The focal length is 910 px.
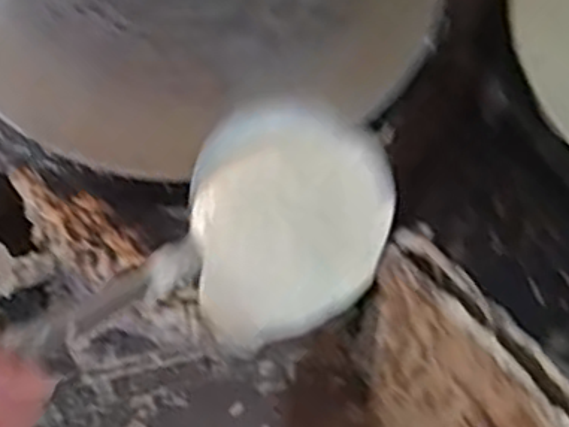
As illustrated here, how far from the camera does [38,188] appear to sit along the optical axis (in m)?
0.763

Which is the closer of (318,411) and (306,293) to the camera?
(306,293)

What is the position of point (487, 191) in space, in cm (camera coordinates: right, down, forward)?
(17.3, -1.9, 80.9)

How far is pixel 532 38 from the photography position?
0.686 meters

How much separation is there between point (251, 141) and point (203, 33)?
0.237 m

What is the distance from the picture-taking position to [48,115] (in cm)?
64.6

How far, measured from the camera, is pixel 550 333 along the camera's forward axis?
86.2 cm

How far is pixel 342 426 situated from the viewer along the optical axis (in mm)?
1417

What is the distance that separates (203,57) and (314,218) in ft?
0.868

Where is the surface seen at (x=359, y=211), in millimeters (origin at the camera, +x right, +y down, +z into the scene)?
(35, -1, 441)

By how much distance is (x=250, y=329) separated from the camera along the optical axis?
17.96 inches

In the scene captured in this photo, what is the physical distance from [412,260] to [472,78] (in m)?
0.283

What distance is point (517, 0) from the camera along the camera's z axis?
27.53 inches

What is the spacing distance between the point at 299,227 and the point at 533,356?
31.2cm

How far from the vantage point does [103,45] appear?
2.170ft

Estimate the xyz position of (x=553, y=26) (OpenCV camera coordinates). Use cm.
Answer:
(19.7, -13.9, 69.4)

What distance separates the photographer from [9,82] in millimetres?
648

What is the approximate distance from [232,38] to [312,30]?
0.194 feet

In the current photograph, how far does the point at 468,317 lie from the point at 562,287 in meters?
0.149
